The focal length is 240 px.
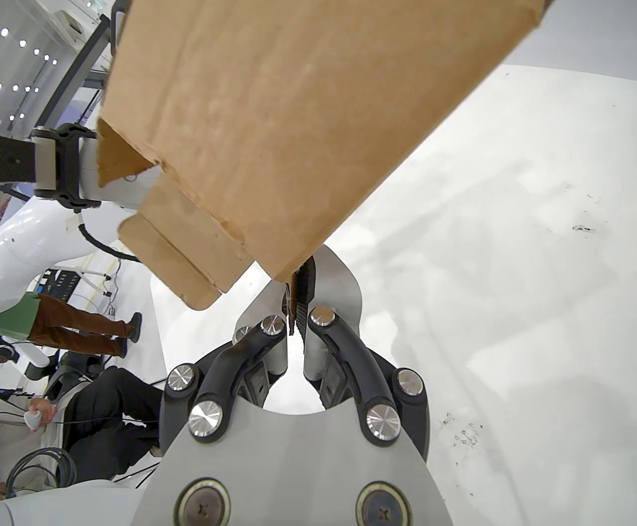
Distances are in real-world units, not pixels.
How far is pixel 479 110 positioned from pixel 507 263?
0.561ft

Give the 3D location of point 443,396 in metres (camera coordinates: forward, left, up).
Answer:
(0.169, -0.100, -0.107)

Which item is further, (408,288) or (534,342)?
(408,288)

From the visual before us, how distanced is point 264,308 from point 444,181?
22.4 cm

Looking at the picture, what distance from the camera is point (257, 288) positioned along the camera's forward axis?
333 millimetres

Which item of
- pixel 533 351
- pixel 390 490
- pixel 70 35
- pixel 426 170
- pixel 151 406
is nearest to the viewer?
pixel 390 490

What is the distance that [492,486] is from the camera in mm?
133

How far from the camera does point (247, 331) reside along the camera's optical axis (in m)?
0.088

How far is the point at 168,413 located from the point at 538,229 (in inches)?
9.78

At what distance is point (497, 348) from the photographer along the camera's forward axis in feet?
0.528

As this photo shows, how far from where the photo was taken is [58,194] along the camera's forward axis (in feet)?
0.421

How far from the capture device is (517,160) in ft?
0.648

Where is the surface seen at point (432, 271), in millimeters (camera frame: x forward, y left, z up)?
(209, -109, -17)

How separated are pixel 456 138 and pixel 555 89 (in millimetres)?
95

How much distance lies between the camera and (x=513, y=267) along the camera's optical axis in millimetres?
173

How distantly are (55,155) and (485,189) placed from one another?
1.016 feet

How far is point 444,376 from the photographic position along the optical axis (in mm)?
174

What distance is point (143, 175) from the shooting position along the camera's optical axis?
0.156m

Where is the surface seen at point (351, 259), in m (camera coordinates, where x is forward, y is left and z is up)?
(0.264, -0.046, -0.008)

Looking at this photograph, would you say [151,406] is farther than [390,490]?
Yes

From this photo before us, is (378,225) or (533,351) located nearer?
(533,351)

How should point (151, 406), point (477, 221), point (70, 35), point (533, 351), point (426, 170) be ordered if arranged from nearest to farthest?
point (533, 351)
point (477, 221)
point (426, 170)
point (151, 406)
point (70, 35)
